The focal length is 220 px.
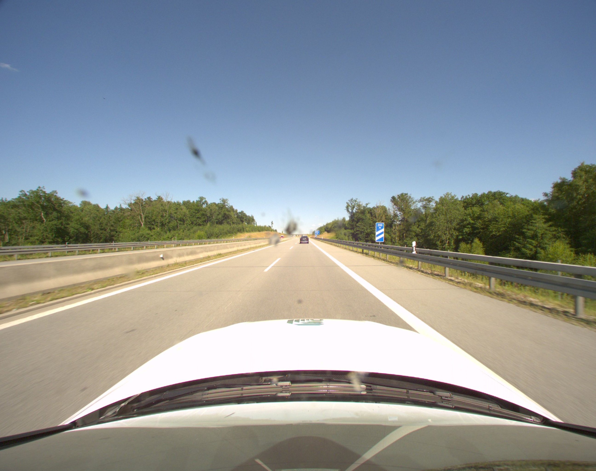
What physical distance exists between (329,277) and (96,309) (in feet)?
21.0

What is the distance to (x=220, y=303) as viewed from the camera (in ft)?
16.9

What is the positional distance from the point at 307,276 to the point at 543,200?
61.9 metres

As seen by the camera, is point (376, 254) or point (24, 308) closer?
point (24, 308)

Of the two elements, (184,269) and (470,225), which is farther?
(470,225)

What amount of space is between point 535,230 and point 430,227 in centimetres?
4519

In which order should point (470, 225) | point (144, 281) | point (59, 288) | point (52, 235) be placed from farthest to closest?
point (52, 235) > point (470, 225) > point (144, 281) > point (59, 288)

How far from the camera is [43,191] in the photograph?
2655 inches

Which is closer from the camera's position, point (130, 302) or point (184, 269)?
point (130, 302)

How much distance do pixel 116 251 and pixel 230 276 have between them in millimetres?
22675

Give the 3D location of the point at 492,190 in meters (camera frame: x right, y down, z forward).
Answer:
(68.26, -15.44, 79.80)

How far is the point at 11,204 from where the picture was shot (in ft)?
208

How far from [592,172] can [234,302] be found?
47984mm

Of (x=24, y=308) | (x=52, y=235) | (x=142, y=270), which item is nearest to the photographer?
(x=24, y=308)

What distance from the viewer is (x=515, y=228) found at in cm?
5036

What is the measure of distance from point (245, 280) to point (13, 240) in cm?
11722

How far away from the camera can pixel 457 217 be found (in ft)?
209

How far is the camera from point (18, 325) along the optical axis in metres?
4.02

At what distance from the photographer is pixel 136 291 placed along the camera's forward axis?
654cm

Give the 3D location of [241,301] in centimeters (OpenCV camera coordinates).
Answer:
(-146, 160, 534)

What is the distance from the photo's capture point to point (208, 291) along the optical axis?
637 cm

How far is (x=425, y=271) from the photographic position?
9229 millimetres

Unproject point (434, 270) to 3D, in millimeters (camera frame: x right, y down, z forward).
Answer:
(5983, 1625, 10061)
